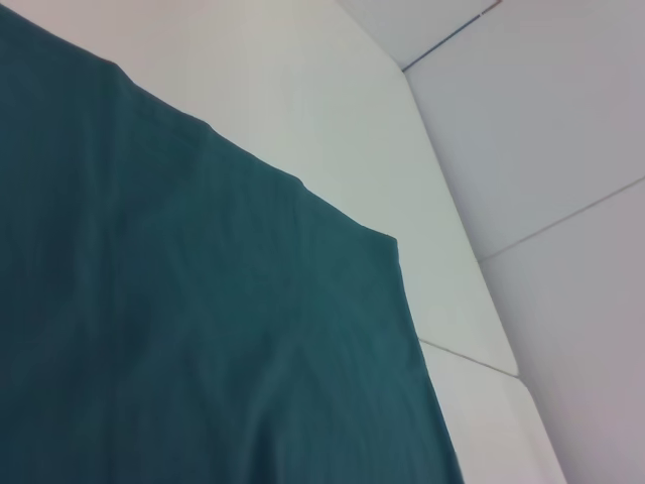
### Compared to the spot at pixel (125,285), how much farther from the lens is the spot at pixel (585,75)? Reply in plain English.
Compared with the spot at pixel (125,285), the spot at pixel (585,75) is farther from the lens by 22.4 in.

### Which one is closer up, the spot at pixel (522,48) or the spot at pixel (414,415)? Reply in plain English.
Checking the spot at pixel (522,48) against the spot at pixel (414,415), the one with less depth is the spot at pixel (414,415).

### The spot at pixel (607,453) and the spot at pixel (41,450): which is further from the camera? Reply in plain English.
Of the spot at pixel (607,453) and the spot at pixel (41,450), the more remote from the camera is the spot at pixel (607,453).

